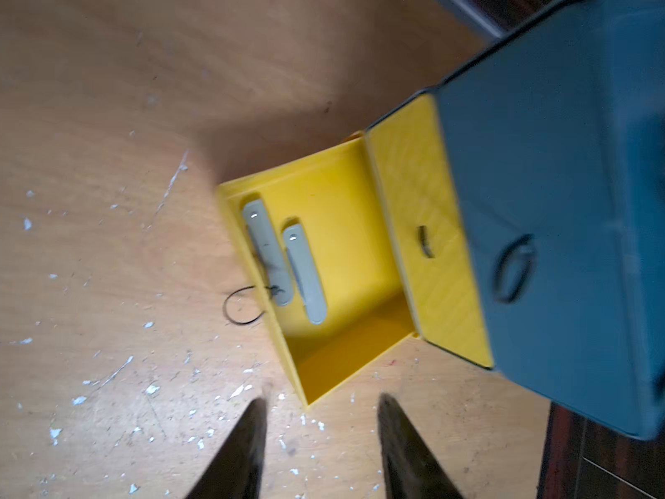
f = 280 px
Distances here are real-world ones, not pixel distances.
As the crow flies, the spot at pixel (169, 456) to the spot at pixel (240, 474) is 10 in.
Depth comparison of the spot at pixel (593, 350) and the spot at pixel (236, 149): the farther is the spot at pixel (236, 149).
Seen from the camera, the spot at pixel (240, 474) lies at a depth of 3 in.
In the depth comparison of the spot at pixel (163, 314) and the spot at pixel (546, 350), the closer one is the spot at pixel (546, 350).
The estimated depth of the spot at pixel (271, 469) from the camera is 11 in.
